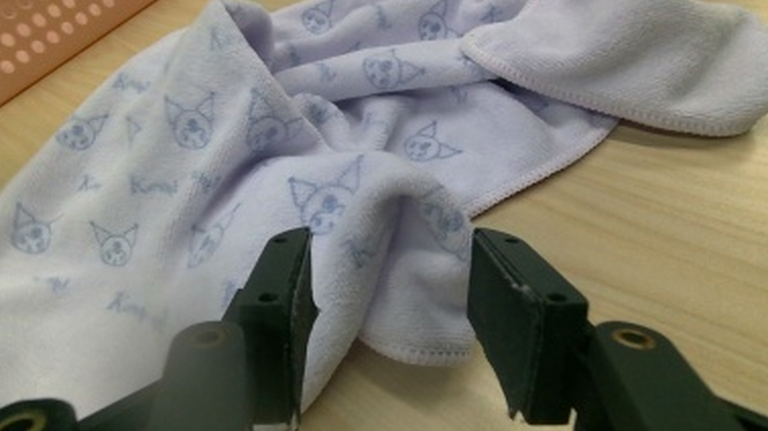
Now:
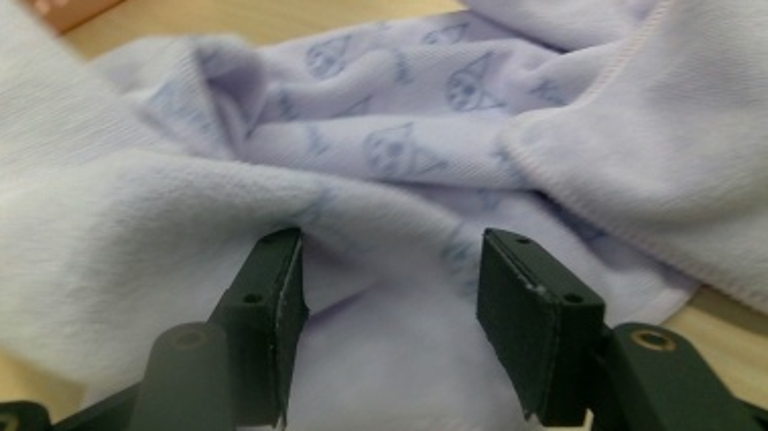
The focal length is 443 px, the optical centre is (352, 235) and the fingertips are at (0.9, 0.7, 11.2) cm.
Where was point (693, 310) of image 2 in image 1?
[611, 141]
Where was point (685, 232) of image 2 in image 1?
[598, 81]
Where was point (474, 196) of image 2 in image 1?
[449, 93]
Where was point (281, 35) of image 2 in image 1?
[275, 5]
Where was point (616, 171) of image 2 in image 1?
[546, 49]
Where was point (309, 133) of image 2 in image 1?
[319, 67]
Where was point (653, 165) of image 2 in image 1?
[572, 40]
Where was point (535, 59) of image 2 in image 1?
out of view
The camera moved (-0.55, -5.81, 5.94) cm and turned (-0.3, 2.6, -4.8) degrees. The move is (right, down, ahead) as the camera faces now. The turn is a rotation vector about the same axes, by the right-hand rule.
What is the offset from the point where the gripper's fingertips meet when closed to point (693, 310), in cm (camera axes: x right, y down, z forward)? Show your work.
Match in image 1: (611, 141)
Lens distortion: small
Without the rotation = (611, 141) rotated by (0.3, -2.6, 4.8) degrees = (592, 162)
Disparity in y = 162 - 310 = -148 px
Pixels from centre = 162 - 235 = -73 px
Depth = (focal length · move down - pixels from centre · move ahead) / disparity = (443 · (-5.81) - (-73) · 5.94) / (-148) = (-2573.83 - (-433.62)) / (-148) = -2140.21 / (-148) = 14.5 cm
Right of the camera = (x - centre x) · depth / focal length = (693 - 352) · 14.5 / 443 = 11.2 cm
Down from the camera = (y - centre y) · depth / focal length = (310 - 235) · 14.5 / 443 = 2.5 cm
Offset = (right, down, depth) - fingertips = (11.2, 2.5, 14.5) - (0.9, 0.7, 11.2) = (10.3, 1.8, 3.3) cm
Would the fingertips close on that exact spot? no
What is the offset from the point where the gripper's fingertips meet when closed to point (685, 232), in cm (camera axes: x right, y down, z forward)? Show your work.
Match in image 1: (598, 81)
Lens distortion: small
Without the rotation = (598, 81) rotated by (0.3, -2.6, 4.8) degrees = (584, 102)
Disparity in y = 102 - 232 = -130 px
Pixels from centre = 102 - 235 = -133 px
Depth = (focal length · move down - pixels from centre · move ahead) / disparity = (443 · (-5.81) - (-133) · 5.94) / (-130) = (-2573.83 - (-790.02)) / (-130) = -1783.81 / (-130) = 13.7 cm
Right of the camera = (x - centre x) · depth / focal length = (685 - 352) · 13.7 / 443 = 10.3 cm
Down from the camera = (y - centre y) · depth / focal length = (232 - 235) · 13.7 / 443 = -0.1 cm
Offset = (right, down, depth) - fingertips = (10.3, -0.1, 13.7) - (0.9, 0.7, 11.2) = (9.4, -0.8, 2.5) cm
Would the fingertips close on that exact spot? no
